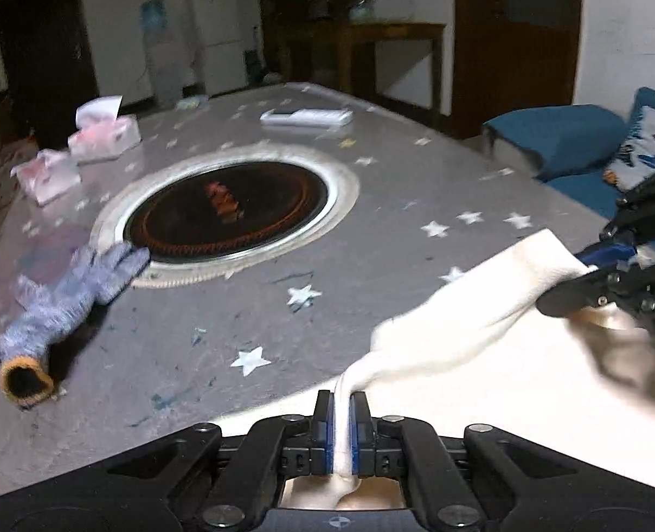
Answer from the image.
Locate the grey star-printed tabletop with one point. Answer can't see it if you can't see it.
(382, 225)
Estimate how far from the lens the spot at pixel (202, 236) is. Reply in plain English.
15.4 in from the camera.
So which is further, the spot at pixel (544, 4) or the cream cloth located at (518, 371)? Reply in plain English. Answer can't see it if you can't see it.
The spot at pixel (544, 4).
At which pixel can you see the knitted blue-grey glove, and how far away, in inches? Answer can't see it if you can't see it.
(62, 301), 10.6 in
